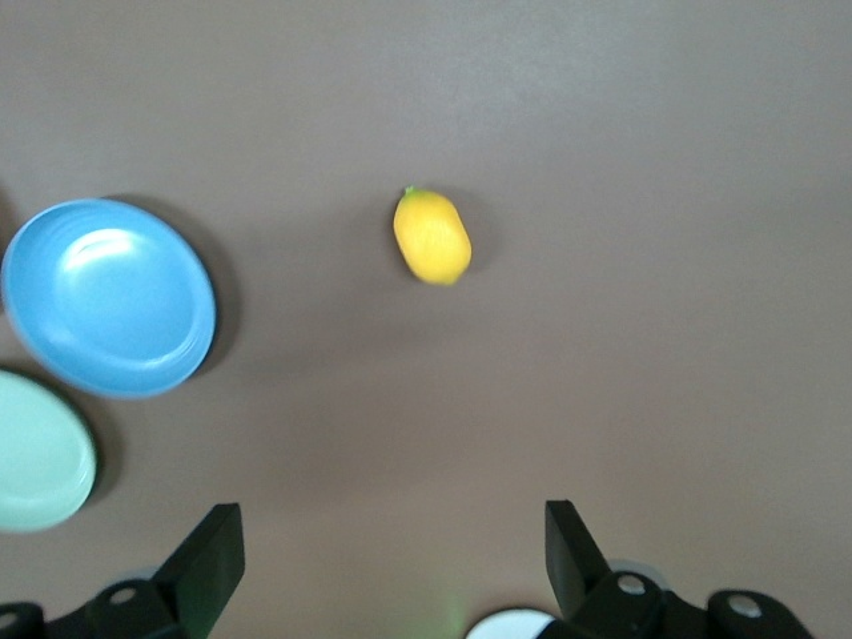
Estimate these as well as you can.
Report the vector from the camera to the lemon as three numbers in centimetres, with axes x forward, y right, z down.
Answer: 44.8, 0.3, -7.1
